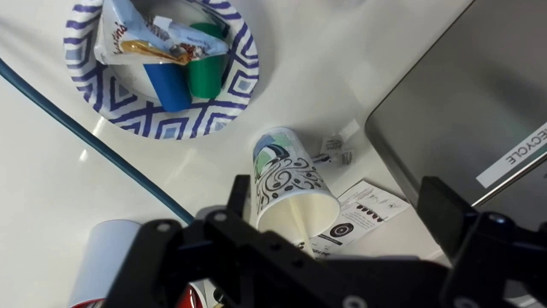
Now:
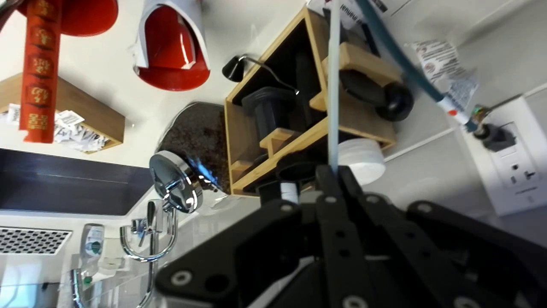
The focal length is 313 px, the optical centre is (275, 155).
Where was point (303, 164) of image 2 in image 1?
out of view
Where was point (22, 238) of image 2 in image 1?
out of view
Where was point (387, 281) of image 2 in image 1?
on the gripper
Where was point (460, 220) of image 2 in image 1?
on the gripper
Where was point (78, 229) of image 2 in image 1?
out of view
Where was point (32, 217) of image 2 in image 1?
out of view
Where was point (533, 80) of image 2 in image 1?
out of view
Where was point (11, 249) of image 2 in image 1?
out of view
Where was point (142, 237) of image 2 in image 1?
out of view
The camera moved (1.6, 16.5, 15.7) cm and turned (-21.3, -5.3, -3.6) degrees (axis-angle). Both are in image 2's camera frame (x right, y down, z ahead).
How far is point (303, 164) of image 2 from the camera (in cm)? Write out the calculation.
In image 1: out of view, so can't triangulate
Depth by eye ≈ 42.6 cm
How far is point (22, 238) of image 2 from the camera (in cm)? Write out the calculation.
In image 1: out of view, so can't triangulate
Depth by eye ≈ 122.8 cm
